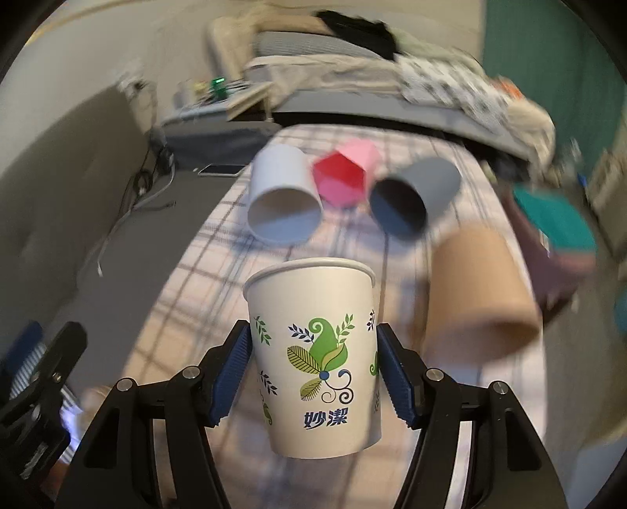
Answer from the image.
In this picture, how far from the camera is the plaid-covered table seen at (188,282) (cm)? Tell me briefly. 21.9 cm from the camera.
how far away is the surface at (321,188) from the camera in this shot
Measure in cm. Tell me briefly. 26.5 cm.
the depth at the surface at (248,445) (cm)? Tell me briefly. The camera is 13.1 cm from the surface at (248,445).
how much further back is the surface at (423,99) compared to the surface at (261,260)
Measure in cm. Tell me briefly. I'd say 73.7 cm.
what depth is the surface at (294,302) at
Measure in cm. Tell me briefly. 8.9 cm.
